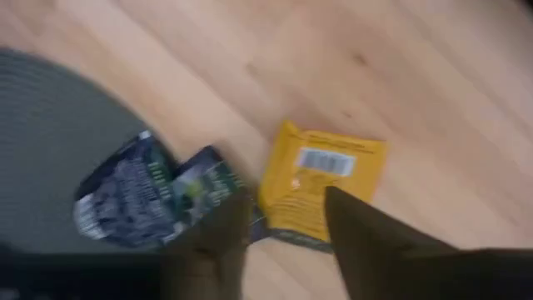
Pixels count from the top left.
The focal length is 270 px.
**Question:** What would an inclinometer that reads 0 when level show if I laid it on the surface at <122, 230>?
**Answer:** ~7°.

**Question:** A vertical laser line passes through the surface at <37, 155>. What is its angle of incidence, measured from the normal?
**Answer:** ~0°.

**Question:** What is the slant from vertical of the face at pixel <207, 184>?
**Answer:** ~86°.

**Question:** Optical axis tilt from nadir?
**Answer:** ~15°.

